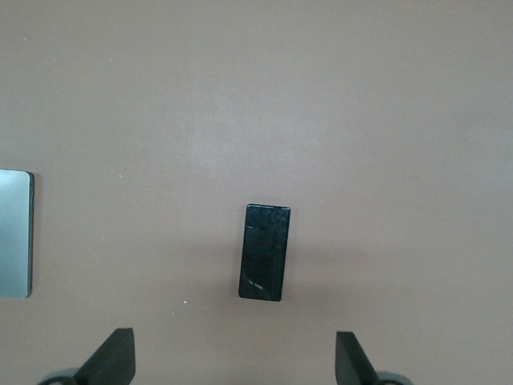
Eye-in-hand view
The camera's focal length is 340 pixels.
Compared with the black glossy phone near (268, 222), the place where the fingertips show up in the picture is lower.
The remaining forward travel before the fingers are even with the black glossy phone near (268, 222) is 392 millimeters.
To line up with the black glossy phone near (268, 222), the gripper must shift right.
